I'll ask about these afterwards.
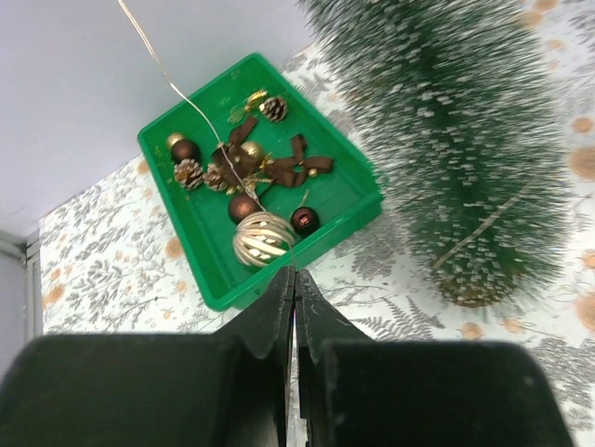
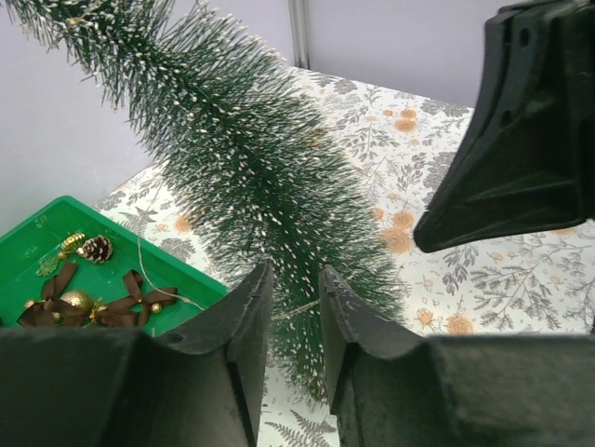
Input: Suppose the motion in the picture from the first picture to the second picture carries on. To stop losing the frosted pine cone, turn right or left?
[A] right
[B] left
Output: [B] left
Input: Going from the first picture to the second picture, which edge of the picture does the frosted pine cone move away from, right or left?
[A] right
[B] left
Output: [A] right
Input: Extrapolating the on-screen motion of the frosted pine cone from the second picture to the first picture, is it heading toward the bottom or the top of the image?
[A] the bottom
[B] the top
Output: [B] the top
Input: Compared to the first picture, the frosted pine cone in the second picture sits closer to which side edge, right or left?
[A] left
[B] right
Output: [A] left
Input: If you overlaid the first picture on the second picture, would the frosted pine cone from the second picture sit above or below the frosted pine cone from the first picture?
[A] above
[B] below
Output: [B] below
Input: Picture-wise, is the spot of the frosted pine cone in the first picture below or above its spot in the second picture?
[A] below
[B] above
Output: [B] above
